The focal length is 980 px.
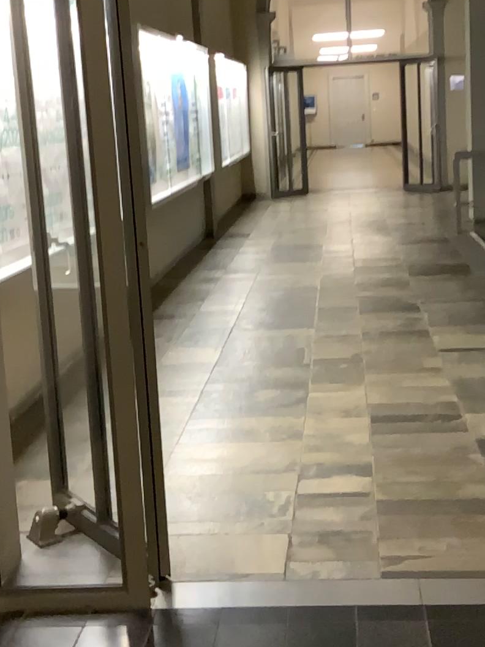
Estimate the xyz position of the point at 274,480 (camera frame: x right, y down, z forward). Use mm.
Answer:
(130, 627, 3986)

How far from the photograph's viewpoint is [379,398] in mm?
4871

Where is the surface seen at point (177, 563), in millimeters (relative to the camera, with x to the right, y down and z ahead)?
(-210, 787, 3315)

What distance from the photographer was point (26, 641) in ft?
9.48

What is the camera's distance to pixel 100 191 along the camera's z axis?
2864mm

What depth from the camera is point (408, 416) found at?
4.58 meters

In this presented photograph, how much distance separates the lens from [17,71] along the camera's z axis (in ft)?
10.9

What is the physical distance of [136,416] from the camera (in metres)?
3.09

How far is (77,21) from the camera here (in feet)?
8.77

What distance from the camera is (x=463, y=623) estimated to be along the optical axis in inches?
111

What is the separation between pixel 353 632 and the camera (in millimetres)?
2817

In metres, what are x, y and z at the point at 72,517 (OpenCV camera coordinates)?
(-0.61, 0.69, 3.62)
